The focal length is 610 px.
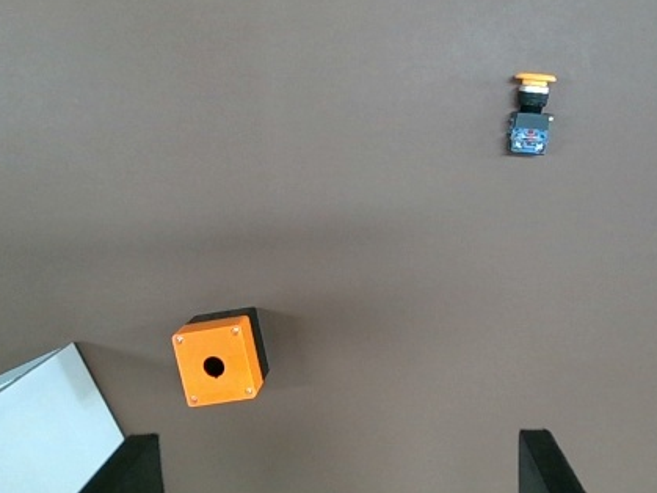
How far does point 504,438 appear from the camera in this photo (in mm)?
660

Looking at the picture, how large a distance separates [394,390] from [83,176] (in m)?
0.403

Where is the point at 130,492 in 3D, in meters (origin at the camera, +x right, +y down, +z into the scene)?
(-0.043, 0.053, 0.137)

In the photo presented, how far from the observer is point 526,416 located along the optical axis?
2.139 feet

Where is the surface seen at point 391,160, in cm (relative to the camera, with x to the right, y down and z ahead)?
(6.5, -8.8, 61.7)

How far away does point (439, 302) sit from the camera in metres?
0.639

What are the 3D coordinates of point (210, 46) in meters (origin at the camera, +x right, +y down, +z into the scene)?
(-0.118, -0.203, 0.618)

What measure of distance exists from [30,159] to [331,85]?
33.2 cm

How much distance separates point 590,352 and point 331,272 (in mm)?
288

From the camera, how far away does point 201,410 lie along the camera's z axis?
0.699 metres

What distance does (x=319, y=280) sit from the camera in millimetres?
652

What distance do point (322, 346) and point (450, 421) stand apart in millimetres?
164

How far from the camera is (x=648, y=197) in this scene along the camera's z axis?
23.17 inches

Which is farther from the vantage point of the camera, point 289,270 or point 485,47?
point 289,270

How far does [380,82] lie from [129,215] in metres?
0.301

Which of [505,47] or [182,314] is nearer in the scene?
[505,47]

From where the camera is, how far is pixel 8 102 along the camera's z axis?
65.7 centimetres

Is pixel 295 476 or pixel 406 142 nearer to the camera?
pixel 406 142

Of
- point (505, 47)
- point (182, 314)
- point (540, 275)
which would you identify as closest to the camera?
point (505, 47)

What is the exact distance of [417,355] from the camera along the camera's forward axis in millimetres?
654

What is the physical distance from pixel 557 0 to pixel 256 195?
0.359 meters

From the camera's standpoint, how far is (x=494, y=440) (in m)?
0.662

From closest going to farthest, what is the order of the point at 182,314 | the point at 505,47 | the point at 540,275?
the point at 505,47 → the point at 540,275 → the point at 182,314
